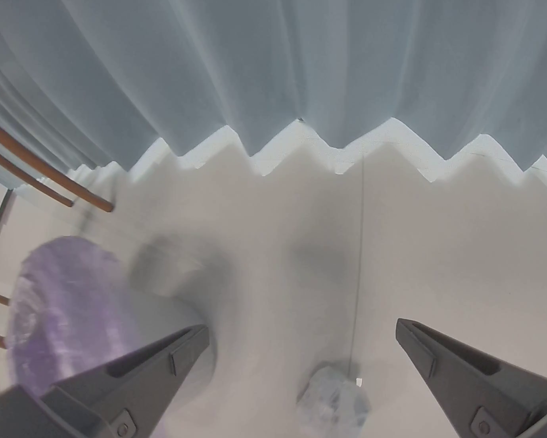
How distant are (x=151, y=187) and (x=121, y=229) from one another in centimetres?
13.3

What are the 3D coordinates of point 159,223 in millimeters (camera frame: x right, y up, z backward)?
(-253, -9, -431)

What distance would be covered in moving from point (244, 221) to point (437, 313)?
13.73 inches

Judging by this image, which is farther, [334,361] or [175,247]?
[175,247]

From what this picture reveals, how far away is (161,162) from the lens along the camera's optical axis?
0.523 m

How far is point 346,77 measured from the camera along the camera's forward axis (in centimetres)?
22.1

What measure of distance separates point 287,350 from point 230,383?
0.358 feet

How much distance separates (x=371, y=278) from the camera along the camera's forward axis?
0.272 metres

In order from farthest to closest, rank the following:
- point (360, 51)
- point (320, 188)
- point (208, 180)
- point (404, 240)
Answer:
point (208, 180) → point (320, 188) → point (404, 240) → point (360, 51)

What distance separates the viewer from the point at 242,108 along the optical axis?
30.7 centimetres

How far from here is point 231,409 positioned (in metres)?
0.244

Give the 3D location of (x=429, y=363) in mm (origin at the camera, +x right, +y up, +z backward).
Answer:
(58, -56, -54)

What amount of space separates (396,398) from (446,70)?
0.461 metres

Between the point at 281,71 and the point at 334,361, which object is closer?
the point at 334,361

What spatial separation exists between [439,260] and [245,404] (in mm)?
372

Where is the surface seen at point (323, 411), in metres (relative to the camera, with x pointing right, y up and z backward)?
(0.051, -0.232, -0.182)

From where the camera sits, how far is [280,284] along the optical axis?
1.015ft

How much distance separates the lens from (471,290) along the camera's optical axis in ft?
0.689

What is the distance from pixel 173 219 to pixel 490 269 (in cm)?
59.9

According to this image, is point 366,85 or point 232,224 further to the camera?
point 232,224

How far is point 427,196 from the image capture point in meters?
0.289

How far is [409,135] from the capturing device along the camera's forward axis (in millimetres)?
346

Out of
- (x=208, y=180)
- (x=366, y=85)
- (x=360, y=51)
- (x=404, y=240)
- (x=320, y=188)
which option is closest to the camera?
(x=360, y=51)
